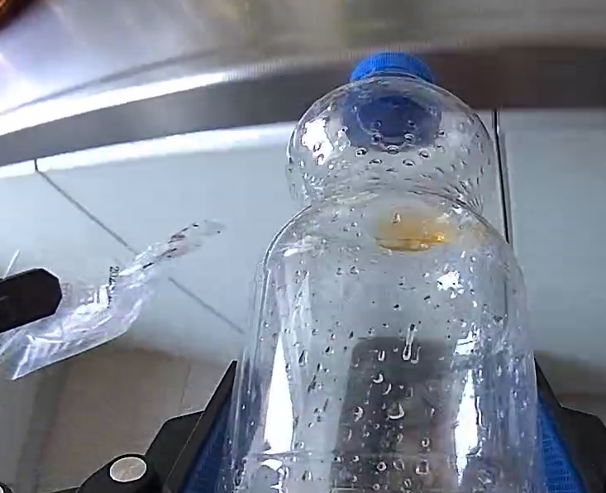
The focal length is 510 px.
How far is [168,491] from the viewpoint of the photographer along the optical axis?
73 millimetres

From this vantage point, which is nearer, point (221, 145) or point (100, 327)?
point (100, 327)

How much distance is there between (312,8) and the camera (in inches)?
8.90

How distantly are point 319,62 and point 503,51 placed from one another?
0.248ft

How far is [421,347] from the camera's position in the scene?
0.285 ft

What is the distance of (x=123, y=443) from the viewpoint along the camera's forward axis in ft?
3.640

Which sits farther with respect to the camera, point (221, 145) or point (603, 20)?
point (221, 145)

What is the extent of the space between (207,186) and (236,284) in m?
0.206

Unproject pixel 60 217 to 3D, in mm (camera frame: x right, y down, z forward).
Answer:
(-259, -29, 496)

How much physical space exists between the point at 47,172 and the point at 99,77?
16.8 centimetres

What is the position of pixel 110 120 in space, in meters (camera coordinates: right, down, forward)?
(-0.111, -0.070, 0.269)

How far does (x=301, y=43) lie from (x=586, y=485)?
0.202 m

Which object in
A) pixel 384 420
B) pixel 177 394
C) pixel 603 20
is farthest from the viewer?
pixel 177 394

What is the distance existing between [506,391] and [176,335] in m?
0.873

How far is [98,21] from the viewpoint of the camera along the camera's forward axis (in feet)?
1.076

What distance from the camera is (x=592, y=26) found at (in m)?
0.159

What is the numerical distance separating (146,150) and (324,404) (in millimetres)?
291

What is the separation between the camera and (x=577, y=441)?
75 mm

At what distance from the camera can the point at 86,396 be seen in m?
1.213

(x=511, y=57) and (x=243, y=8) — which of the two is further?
(x=243, y=8)

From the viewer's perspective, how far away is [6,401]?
1082mm

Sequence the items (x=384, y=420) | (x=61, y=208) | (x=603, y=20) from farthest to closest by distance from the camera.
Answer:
1. (x=61, y=208)
2. (x=603, y=20)
3. (x=384, y=420)

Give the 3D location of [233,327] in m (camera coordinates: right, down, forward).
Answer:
(-0.103, 0.119, 0.737)
